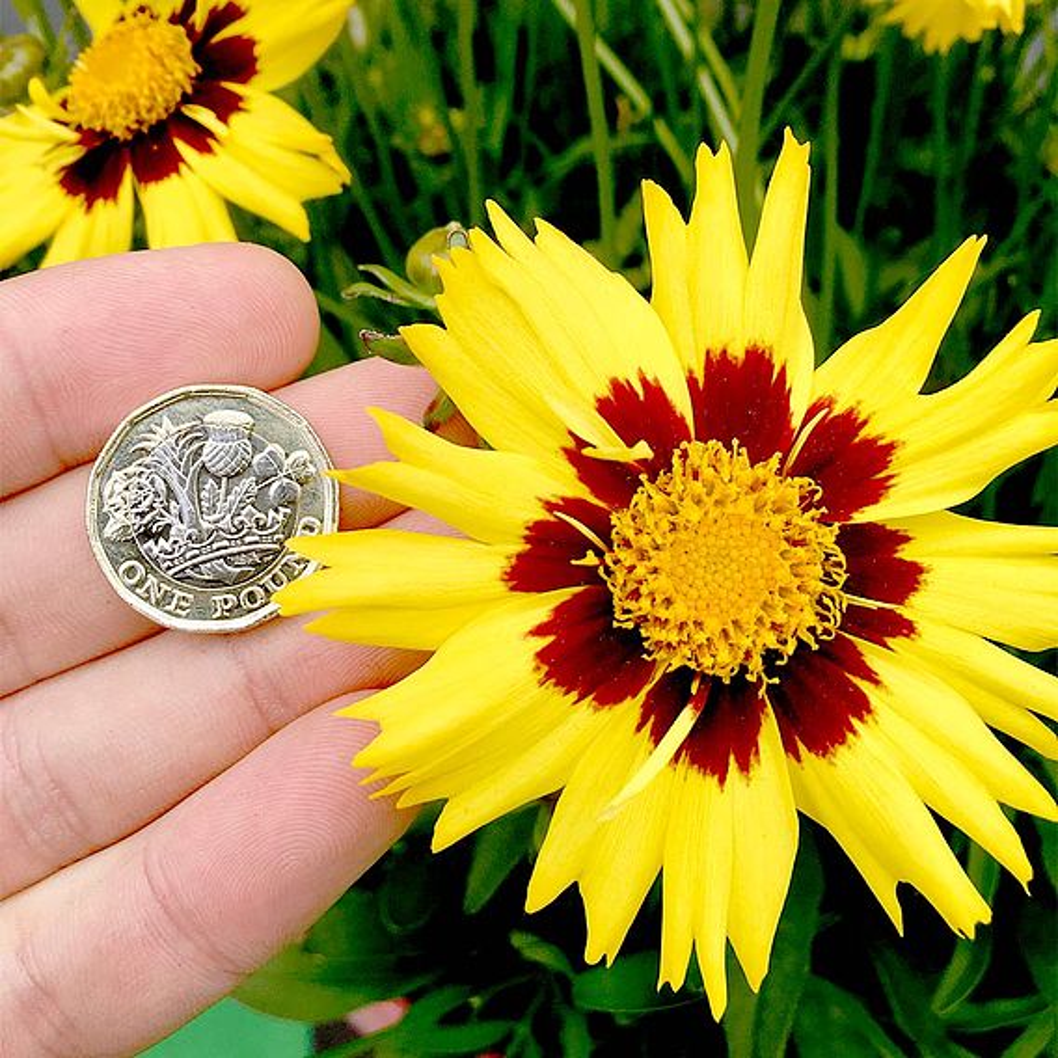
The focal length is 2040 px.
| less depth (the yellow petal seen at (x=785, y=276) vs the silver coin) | yellow petal |
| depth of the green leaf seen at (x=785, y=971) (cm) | 20.1 |
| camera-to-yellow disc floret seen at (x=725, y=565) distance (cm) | 18.1 |
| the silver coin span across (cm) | 2.4 |
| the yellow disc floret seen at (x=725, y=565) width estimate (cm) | 2.2 |
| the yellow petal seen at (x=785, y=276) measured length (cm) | 2.5 |
